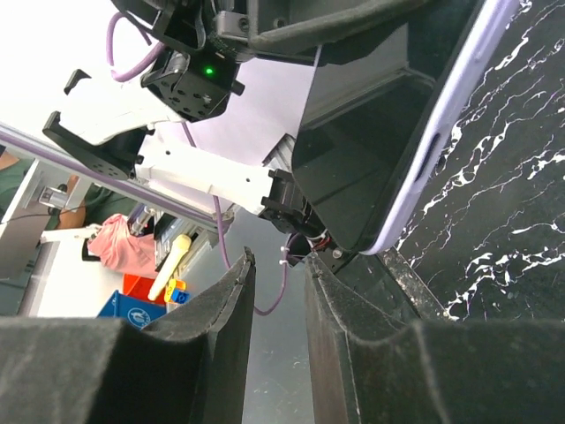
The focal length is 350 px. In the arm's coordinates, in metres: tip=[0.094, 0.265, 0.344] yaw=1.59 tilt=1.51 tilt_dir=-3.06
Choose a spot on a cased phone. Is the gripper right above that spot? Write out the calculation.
Cased phone: at (371, 169)
Spot straight below the gripper: (529, 371)
Error right in the image ≈ 0.051 m (measured parallel to the ground, though from here the point appears left of the landing spot)
Error up in the image ≈ 0.018 m
Image right, in the arm's axes = (cos(yaw), sin(yaw)) = (cos(1.59), sin(1.59)) = (-0.019, 1.000)
Image up, in the arm's axes = (-sin(yaw), cos(yaw)) = (-1.000, -0.019)
Move = error right × image right + error up × image up = 0.051 × (-0.019, 1.000) + 0.018 × (-1.000, -0.019) = (-0.019, 0.051) m
Goal = tip + move = (0.094, 0.265) + (-0.019, 0.051) = (0.075, 0.316) m
Distance to move = √((-0.019)² + 0.051²) = 0.054 m
Lined up (within 0.02 m)? 0.054 ≥ 0.02, so no
